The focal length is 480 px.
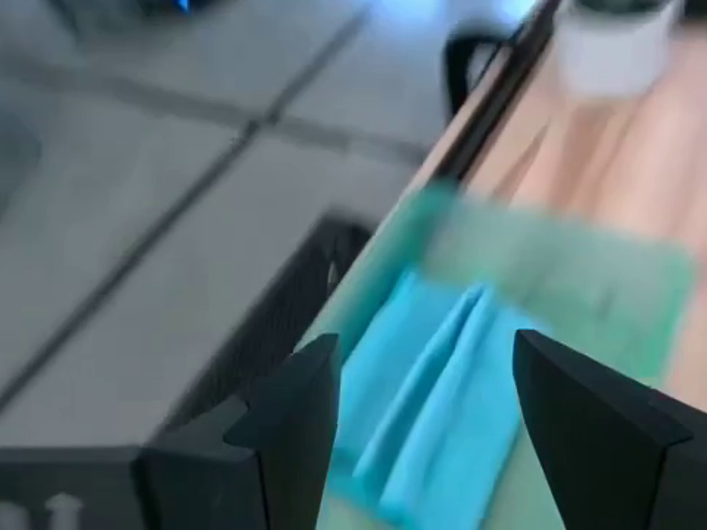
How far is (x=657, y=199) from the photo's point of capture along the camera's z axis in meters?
0.361

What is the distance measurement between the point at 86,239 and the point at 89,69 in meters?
1.477

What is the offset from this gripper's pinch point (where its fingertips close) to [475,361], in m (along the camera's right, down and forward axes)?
(0.058, 0.039, 0.177)

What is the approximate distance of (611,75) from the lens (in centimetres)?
42.9

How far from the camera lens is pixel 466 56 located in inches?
20.64

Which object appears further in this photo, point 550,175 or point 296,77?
point 296,77

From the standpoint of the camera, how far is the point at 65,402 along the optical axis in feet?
4.654

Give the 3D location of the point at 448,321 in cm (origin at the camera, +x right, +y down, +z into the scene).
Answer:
(5.9, 3.5, 29.2)

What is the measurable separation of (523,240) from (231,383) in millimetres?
471

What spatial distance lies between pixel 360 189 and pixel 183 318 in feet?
2.306

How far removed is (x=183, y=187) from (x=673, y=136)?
70.15 inches

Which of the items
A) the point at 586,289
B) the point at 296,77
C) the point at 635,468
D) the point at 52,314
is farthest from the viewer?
the point at 296,77

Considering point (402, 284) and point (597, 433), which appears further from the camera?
point (402, 284)

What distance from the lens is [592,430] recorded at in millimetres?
70

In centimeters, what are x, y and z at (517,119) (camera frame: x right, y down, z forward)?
(16.0, -14.1, 45.7)

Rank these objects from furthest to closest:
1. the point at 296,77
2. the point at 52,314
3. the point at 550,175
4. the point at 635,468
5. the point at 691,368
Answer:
the point at 296,77 > the point at 52,314 > the point at 550,175 > the point at 691,368 > the point at 635,468

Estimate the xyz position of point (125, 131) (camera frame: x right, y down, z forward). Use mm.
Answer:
(-1057, -621, 2276)

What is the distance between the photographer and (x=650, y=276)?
1.065 ft

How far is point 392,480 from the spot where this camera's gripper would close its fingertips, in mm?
161

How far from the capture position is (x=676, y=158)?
379 millimetres

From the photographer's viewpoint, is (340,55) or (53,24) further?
(53,24)

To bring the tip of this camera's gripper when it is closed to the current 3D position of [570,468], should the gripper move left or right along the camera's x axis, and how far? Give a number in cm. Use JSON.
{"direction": "right", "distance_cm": 2.0}

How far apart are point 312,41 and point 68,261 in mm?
1478

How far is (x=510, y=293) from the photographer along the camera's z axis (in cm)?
34.6

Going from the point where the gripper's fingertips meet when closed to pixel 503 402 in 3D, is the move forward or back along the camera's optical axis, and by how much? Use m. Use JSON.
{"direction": "forward", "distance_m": 0.167}

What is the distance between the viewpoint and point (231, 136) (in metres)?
2.028
